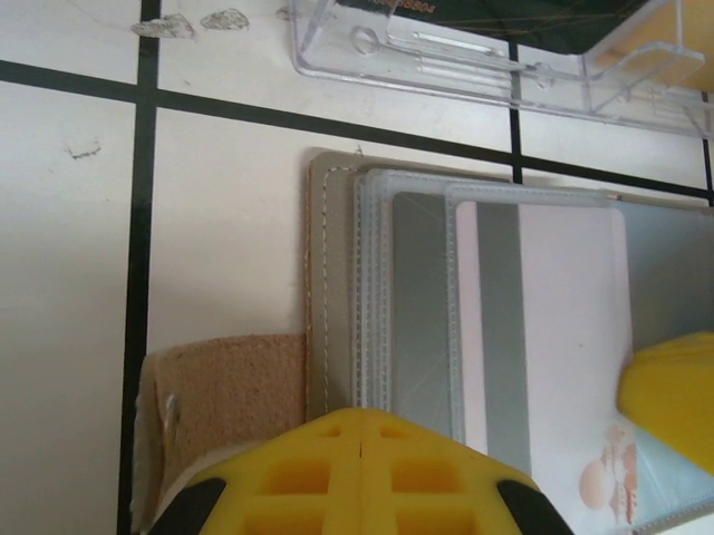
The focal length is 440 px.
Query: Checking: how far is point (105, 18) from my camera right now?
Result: about 88 millimeters
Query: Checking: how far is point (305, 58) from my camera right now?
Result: about 104 millimeters
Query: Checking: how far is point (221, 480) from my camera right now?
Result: about 64 millimeters
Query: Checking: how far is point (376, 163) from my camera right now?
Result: about 105 millimeters
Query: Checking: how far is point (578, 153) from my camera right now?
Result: about 141 millimeters
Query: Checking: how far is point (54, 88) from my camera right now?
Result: about 83 millimeters
